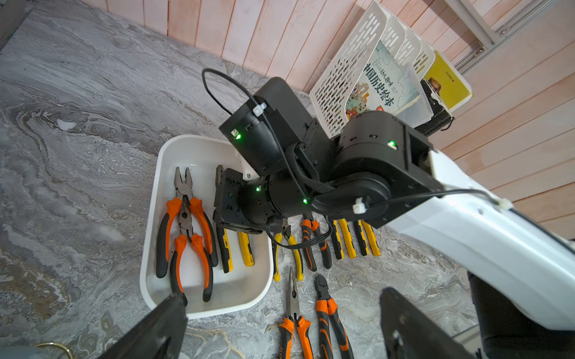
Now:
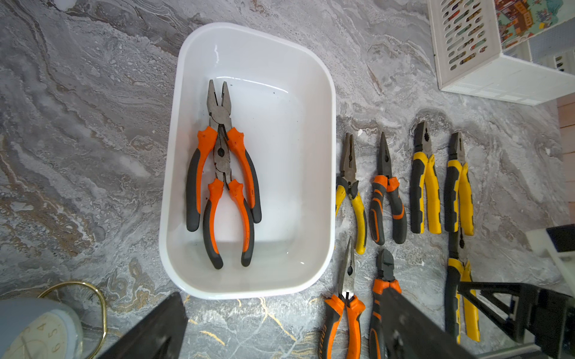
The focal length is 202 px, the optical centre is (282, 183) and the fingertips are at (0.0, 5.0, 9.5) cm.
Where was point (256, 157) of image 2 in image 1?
[211, 216]
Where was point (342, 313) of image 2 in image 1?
[293, 331]
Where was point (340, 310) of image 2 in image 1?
[291, 329]
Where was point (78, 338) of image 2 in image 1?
out of view
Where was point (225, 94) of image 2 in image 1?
[188, 175]
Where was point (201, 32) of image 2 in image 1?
[172, 141]
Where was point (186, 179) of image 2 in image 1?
[157, 237]
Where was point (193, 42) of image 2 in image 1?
[167, 146]
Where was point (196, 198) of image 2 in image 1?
[165, 250]
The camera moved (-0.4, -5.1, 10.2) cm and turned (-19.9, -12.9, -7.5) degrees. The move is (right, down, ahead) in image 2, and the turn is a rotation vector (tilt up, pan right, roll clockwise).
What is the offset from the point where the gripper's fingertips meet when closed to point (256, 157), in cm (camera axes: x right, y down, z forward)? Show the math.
In image 1: (211, 216)
Lens distortion: small, but non-square pixels can throw off triangulation
Depth: about 26.0 cm
Right of the camera: about -3.4 cm
Down from the camera: about -3.2 cm
Offset = (right, down, depth) - fingertips = (-3.4, -3.2, 26.0) - (0.0, 5.0, 9.5) = (-3.4, -8.2, 16.5) cm
Would the fingertips close on that exact spot? no
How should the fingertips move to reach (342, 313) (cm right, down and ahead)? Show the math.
In image 1: (293, 331)
Lens distortion: small
With the camera's turn undone = (293, 331) rotated by (19.9, 12.9, 7.5) degrees = (322, 247)
Disparity in y = 247 - 313 = -66 px
Pixels from centre = 247 - 183 = 64 px
Depth = (focal length * move down - pixels from centre * move ahead) / disparity = (202 * (-5.1) - 64 * 10.2) / (-66) = (-1030.2 - 652.8) / (-66) = -1683 / (-66) = 25.5 cm
Right of the camera: about 7.6 cm
Down from the camera: about 15.4 cm
Offset = (right, down, depth) - fingertips = (7.6, 15.4, 25.5) - (0.0, 5.0, 9.5) = (7.6, 10.4, 16.0) cm
Would the fingertips close on that exact spot? no
